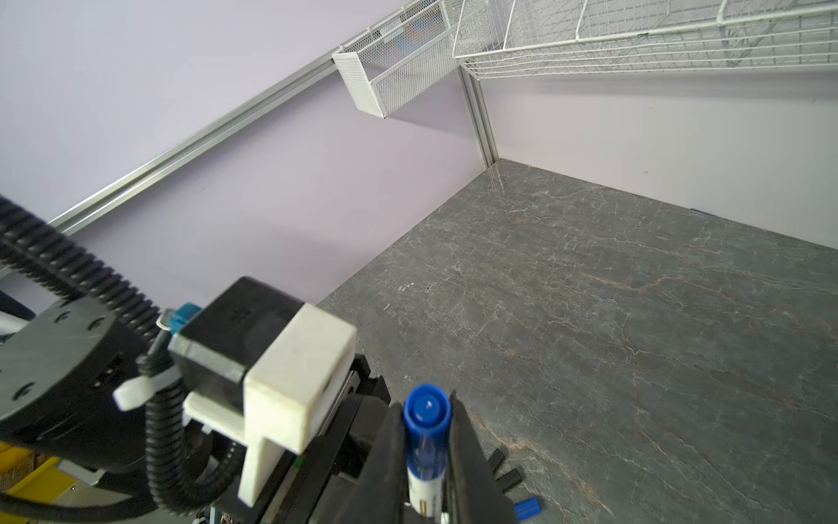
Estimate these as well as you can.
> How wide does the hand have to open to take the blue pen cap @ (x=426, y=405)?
I'd estimate 1.1 centimetres.
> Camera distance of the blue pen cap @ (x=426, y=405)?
Roughly 8.2 centimetres.
